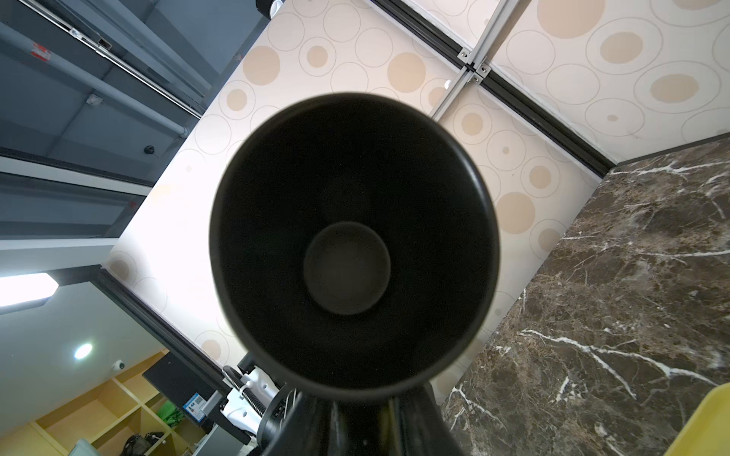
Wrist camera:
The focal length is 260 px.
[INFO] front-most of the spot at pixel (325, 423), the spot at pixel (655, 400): spot at pixel (325, 423)
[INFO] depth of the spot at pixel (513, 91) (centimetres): 66
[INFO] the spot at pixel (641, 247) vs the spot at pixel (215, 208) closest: spot at pixel (215, 208)
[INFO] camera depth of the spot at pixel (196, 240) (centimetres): 71
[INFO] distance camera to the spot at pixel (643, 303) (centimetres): 37
